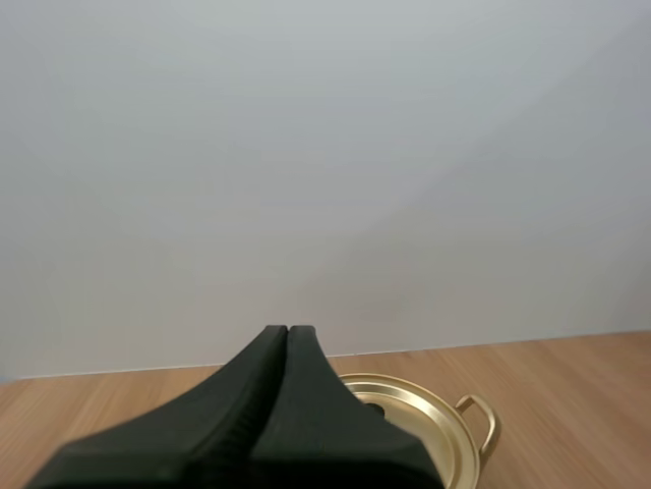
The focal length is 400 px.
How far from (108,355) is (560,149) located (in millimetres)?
654

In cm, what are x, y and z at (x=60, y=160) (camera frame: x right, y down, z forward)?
(-30.3, -9.2, 43.5)

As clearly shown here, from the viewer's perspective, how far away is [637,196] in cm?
55.4

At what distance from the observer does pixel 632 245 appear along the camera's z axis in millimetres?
578

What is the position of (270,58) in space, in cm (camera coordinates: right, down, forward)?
(-6.9, -20.2, 43.1)

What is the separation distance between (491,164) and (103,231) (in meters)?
0.488

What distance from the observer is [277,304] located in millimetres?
527

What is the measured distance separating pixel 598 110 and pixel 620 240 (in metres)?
0.197

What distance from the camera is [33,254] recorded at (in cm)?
46.4

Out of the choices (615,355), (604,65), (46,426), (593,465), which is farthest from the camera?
(615,355)

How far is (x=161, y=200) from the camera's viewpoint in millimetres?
464

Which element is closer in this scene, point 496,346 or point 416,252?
point 416,252

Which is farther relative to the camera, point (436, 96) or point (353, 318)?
point (353, 318)

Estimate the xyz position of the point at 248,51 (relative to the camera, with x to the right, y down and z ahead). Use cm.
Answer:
(-9.1, -20.8, 42.5)

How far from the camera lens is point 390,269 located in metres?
0.534

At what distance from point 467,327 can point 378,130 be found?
31.4 cm

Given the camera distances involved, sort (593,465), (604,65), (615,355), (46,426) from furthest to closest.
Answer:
(615,355) > (604,65) > (46,426) > (593,465)

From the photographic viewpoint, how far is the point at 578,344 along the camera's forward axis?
0.593 m

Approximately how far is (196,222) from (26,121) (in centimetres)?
20.2

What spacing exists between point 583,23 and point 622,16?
0.165 feet

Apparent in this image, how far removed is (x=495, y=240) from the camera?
0.544 m

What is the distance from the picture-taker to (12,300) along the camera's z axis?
0.478m

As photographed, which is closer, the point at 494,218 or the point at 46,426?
the point at 46,426
